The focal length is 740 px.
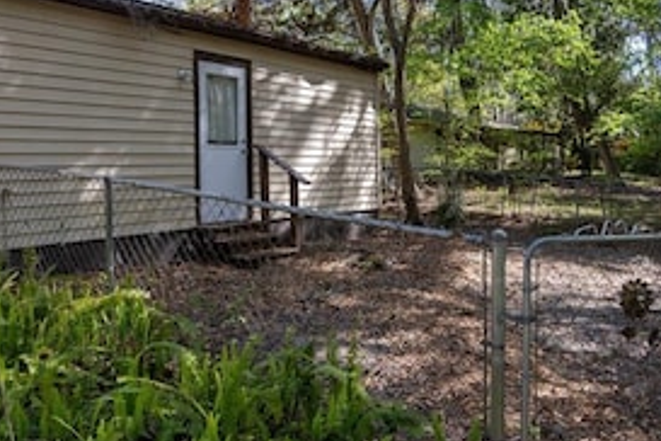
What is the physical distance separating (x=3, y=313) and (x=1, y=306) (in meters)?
0.11

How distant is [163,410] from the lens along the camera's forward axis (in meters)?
3.38

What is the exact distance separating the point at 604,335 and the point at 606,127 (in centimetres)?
1037

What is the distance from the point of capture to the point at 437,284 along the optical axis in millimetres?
7322

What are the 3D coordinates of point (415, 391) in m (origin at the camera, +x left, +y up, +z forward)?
(-0.51, -0.98, 4.35)

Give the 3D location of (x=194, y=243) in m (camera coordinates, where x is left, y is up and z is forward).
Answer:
(1.41, -0.22, 8.41)

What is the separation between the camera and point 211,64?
879cm

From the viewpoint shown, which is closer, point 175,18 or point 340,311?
point 340,311

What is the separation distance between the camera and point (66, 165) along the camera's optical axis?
7.52 m

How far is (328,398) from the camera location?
3.55m

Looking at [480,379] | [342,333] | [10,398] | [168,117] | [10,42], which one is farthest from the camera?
[168,117]

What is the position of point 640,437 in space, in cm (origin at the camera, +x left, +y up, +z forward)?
(-162, -112, 373)

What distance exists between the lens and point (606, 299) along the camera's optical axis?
6.93 meters

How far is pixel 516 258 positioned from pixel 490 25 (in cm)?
802

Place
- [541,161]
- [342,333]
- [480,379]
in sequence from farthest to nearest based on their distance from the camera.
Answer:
[541,161] > [342,333] > [480,379]

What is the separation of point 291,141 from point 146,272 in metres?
3.61

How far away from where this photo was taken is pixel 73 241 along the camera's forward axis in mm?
7455

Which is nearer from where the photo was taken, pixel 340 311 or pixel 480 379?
pixel 480 379

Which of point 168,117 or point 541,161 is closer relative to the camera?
point 168,117

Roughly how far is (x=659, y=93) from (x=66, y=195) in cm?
1153

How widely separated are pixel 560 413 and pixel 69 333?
268 centimetres

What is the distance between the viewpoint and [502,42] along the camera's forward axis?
1432 centimetres

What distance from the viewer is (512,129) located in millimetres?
19670
